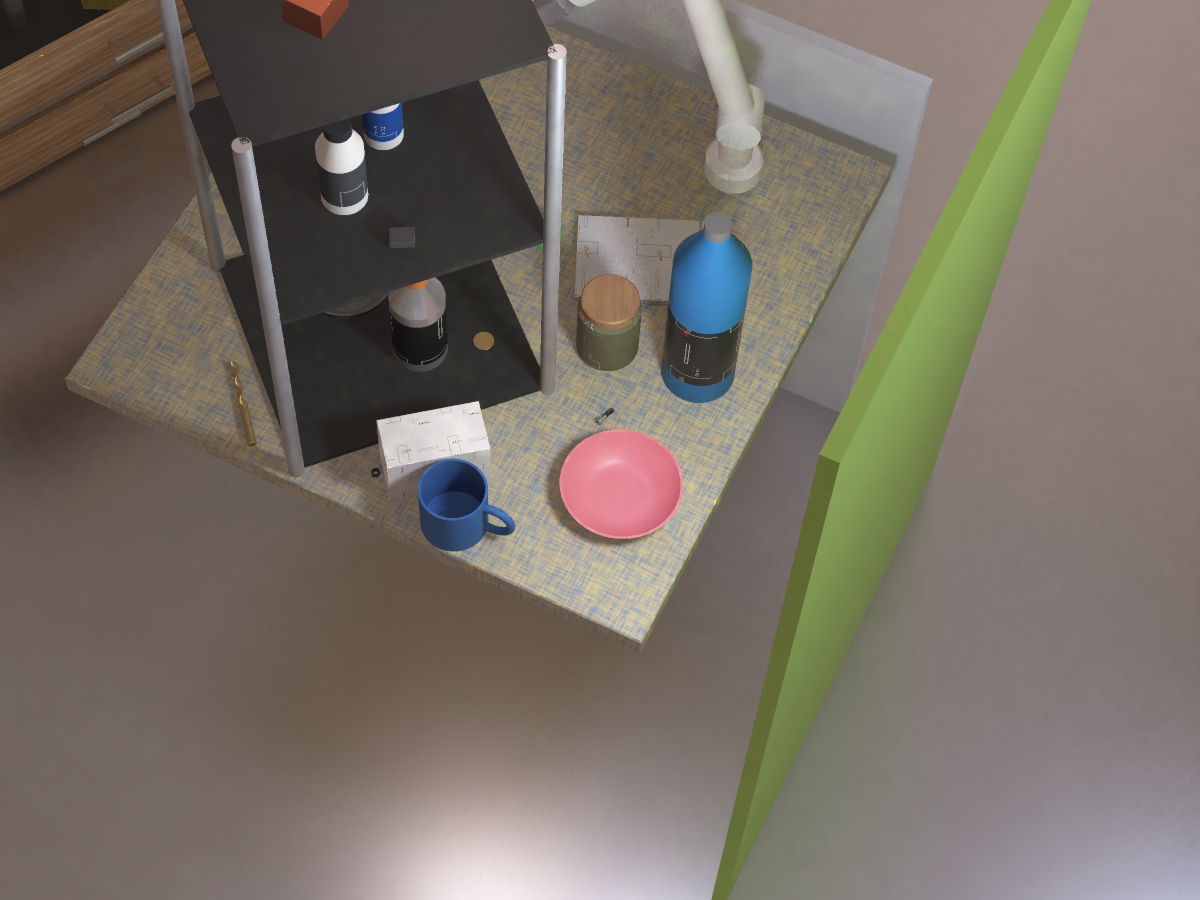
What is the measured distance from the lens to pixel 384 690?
3301mm

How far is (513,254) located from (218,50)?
71.5 cm

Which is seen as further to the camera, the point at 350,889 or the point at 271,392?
the point at 350,889

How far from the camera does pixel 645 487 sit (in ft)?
8.821

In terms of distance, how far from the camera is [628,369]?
9.085ft

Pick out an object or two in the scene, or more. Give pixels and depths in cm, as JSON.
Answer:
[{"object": "jar", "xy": [608, 322], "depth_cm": 267.3}]

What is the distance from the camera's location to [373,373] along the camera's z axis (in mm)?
2746

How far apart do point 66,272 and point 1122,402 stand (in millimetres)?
1647

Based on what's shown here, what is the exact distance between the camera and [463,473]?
263.6 cm

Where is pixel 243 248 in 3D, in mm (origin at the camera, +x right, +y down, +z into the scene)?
(-376, -213, 2453)

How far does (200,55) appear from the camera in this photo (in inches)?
138.02

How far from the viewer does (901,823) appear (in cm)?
323.1

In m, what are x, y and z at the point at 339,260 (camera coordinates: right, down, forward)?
(-0.275, -0.200, 2.450)

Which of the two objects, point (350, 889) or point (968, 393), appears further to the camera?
point (968, 393)

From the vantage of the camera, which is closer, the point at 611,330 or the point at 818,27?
the point at 611,330

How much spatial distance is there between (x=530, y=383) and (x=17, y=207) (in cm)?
128.9

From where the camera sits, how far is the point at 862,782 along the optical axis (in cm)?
325.9

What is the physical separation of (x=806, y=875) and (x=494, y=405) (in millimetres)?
881
